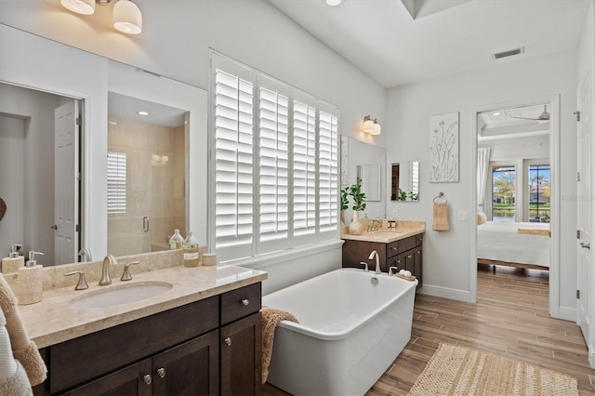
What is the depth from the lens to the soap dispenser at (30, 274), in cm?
128.0
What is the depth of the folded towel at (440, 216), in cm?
426.2
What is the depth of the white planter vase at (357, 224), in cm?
380.3
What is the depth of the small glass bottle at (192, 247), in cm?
199.3
